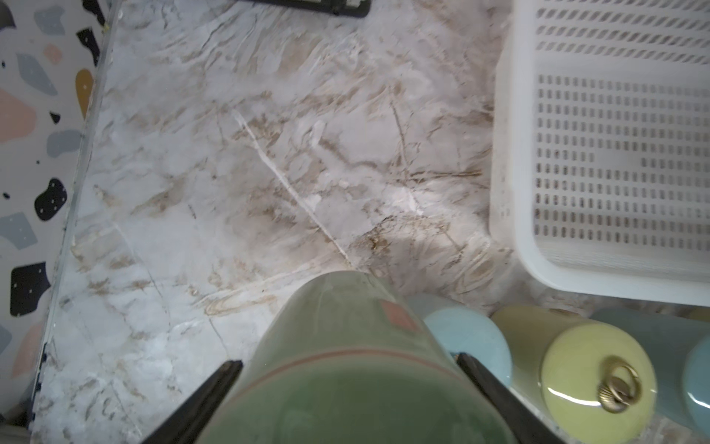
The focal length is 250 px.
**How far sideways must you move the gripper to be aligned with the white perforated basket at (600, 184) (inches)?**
right: 10.7 inches

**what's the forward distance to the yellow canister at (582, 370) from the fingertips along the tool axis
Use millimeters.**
47 millimeters

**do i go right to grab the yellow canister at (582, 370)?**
yes

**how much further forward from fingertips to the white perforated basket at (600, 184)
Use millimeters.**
200 millimeters

